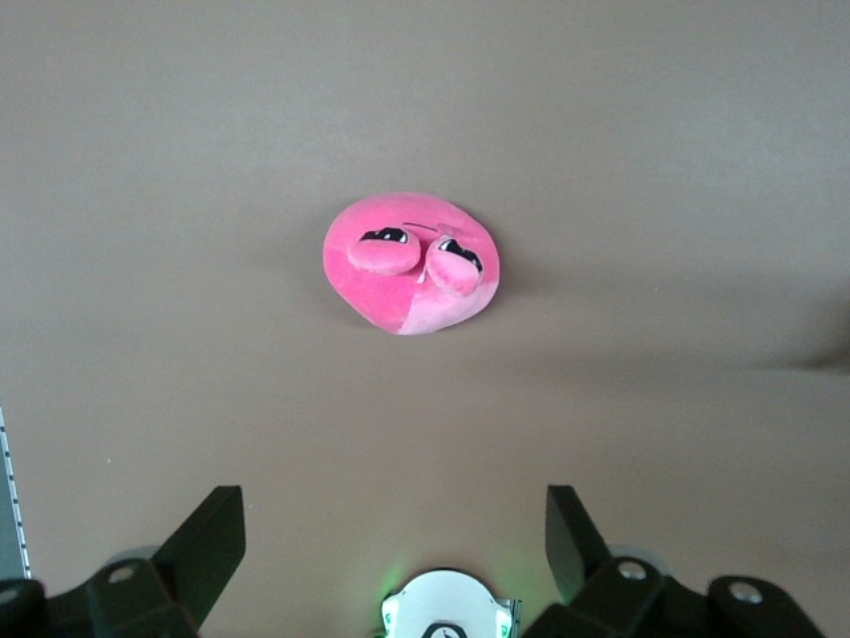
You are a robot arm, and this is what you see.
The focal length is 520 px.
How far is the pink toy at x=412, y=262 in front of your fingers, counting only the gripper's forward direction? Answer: around 27.9 cm
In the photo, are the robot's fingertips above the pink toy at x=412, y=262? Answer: no
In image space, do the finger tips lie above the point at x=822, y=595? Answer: yes
